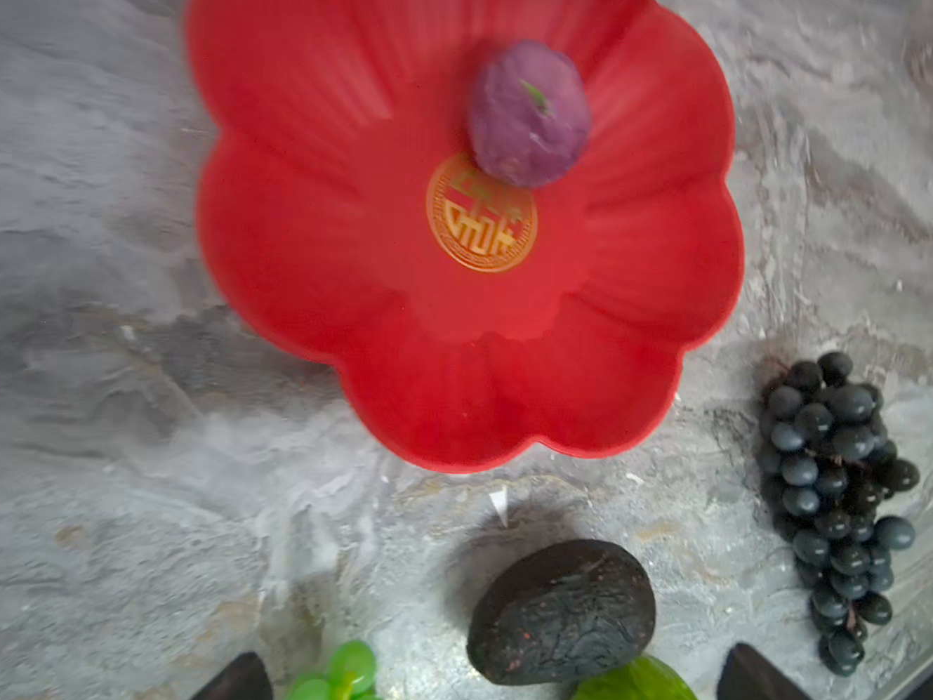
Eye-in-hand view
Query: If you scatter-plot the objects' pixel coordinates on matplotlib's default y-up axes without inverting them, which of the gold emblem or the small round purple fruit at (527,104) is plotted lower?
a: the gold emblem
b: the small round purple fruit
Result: b
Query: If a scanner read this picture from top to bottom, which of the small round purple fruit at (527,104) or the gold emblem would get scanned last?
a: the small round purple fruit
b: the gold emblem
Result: b
